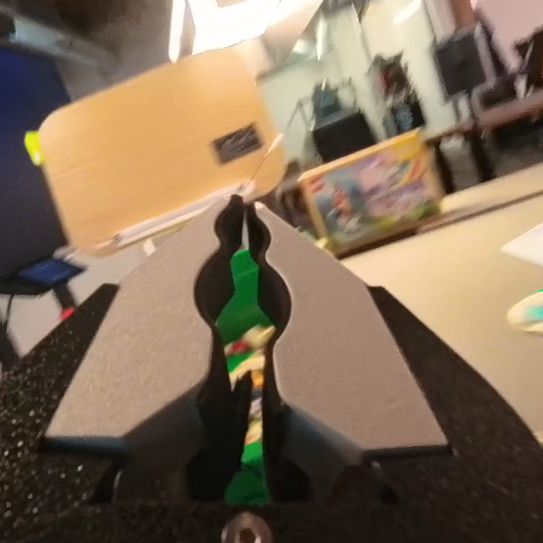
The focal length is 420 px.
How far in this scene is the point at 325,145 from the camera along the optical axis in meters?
3.432

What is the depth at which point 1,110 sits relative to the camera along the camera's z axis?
167.7 cm

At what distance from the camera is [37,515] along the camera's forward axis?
0.181 ft

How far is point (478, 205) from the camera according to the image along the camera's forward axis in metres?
0.676

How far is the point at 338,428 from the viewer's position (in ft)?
0.225

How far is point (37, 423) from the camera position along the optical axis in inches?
2.58

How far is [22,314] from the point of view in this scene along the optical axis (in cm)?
314.8

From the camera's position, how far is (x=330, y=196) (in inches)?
26.76
